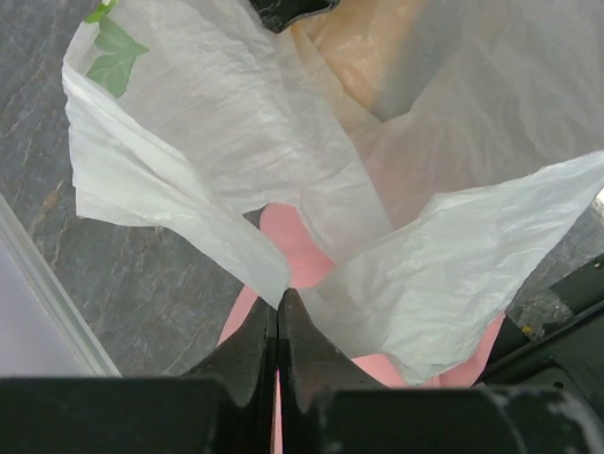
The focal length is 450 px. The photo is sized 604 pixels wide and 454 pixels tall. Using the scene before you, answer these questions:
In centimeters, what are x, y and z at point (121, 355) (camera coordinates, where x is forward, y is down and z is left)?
(42.5, 12.5, 17.6)

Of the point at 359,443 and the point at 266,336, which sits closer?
the point at 359,443

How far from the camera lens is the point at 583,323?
1.067ft

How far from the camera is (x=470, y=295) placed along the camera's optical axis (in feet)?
0.494

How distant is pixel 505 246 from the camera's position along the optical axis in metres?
0.153

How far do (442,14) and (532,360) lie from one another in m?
0.254

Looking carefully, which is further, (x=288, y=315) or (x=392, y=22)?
(x=392, y=22)

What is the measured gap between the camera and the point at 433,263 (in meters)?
0.149

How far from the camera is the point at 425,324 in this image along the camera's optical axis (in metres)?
0.147

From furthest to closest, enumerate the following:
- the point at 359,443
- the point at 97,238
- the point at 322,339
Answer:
the point at 97,238
the point at 322,339
the point at 359,443

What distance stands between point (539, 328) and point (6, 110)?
523mm

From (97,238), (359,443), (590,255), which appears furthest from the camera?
(97,238)

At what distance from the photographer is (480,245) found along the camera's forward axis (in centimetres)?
15.1

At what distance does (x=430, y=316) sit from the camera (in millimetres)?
147

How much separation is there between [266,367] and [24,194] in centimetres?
45.4

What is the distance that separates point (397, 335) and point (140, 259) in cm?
32.4

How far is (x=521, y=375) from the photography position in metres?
0.333

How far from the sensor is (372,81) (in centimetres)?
33.7

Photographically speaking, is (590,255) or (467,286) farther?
(590,255)

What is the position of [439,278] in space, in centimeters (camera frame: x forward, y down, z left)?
(14.9, 1.7, -4.5)

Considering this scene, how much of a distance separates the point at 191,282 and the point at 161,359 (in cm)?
8.2

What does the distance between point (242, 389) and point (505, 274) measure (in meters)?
0.114

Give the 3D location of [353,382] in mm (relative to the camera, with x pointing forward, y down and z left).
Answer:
(76, 26, -9)
